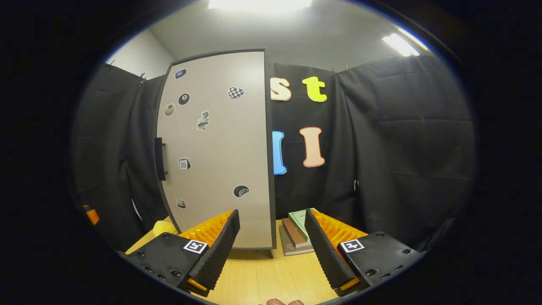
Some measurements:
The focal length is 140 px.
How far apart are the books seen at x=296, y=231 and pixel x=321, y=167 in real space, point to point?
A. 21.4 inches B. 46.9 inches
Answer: A.
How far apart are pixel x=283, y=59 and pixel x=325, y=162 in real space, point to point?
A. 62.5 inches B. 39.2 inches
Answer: B.
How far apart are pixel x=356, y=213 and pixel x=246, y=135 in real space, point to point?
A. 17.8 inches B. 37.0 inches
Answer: B.
